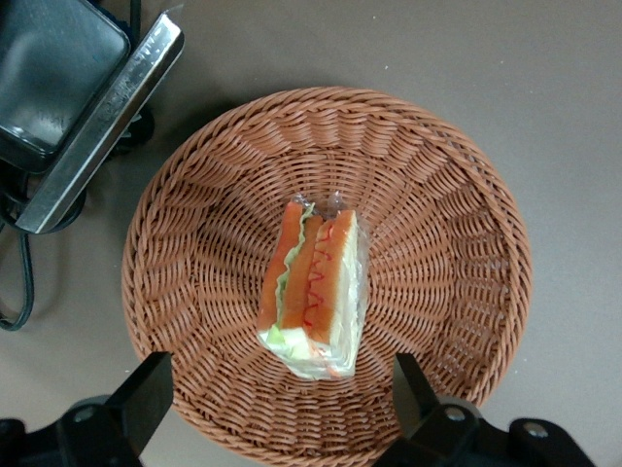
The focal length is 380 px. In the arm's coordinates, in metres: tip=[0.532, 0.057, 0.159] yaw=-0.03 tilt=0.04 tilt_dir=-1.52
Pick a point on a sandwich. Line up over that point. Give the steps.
Sandwich: pixel (313, 292)
Going straight down, the gripper lands at: (289, 330)
Error right in the image: about 0.013 m
Error up in the image: about 0.013 m
Image right, in the arm's axes = (cos(yaw), sin(yaw)) = (cos(-0.03), sin(-0.03)) = (1.000, -0.030)
Image up, in the arm's axes = (-sin(yaw), cos(yaw)) = (0.030, 1.000)
Move = error right * image right + error up * image up = 0.013 * (1.000, -0.030) + 0.013 * (0.030, 1.000) = (0.013, 0.013) m
New position = tip + move = (0.532, 0.057) + (0.013, 0.013) = (0.545, 0.070) m
Length of the move = sqrt(0.013^2 + 0.013^2) = 0.018 m
Lined up already (within 0.02 m)? 0.018 < 0.02, so yes
